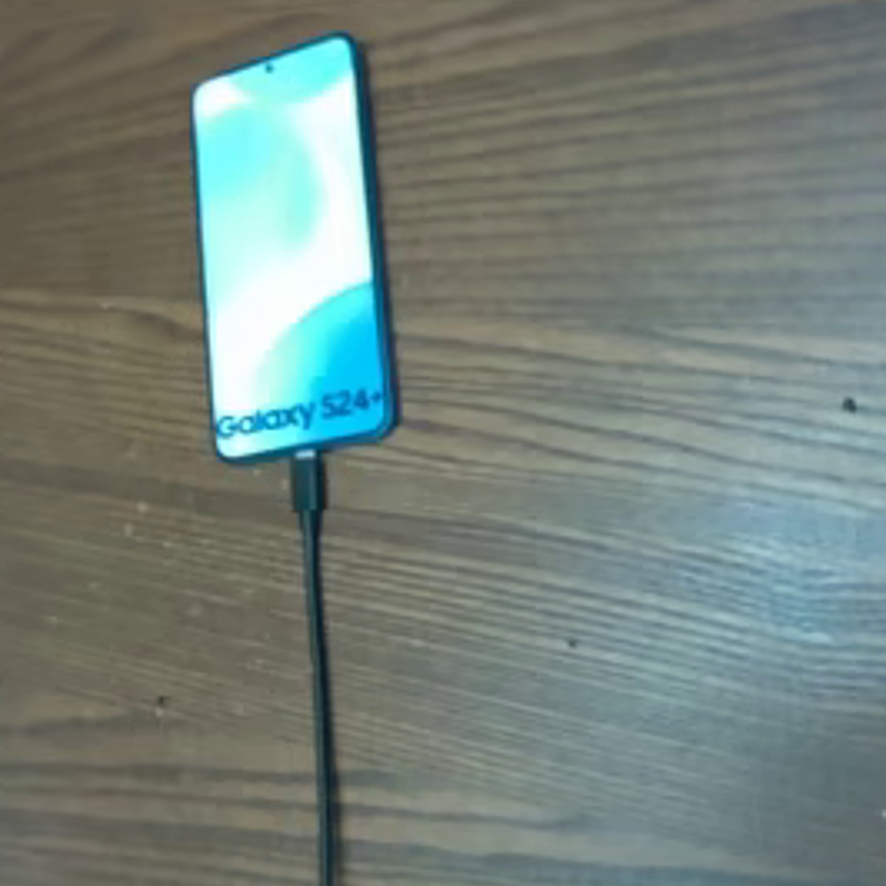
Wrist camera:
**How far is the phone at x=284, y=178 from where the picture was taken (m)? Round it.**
Looks like 0.41 meters.

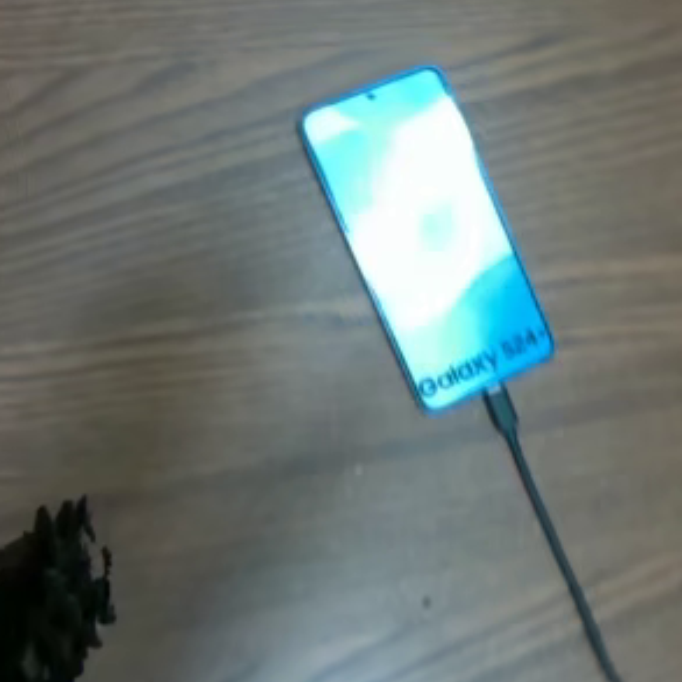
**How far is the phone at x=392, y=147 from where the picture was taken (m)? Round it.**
Looks like 0.37 meters.

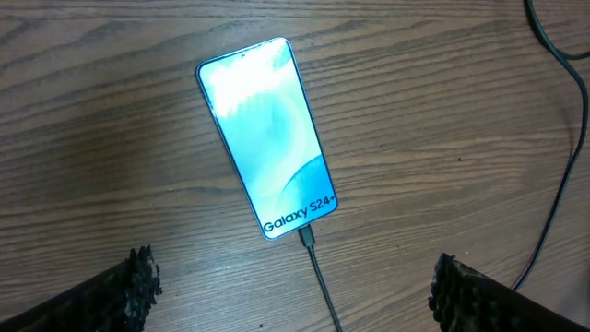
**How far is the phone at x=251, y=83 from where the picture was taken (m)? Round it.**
Looks like 0.23 meters.

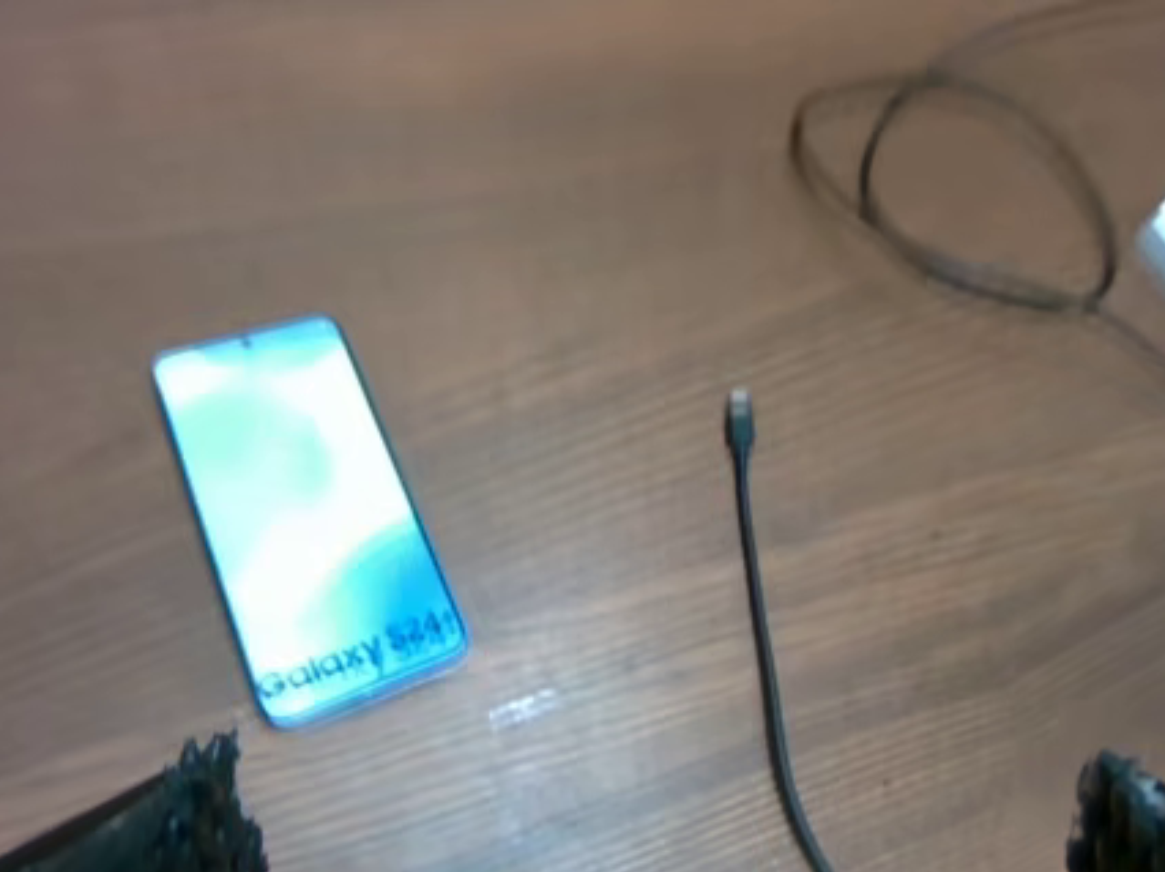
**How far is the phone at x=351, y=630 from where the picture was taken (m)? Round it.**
Looks like 0.32 meters.

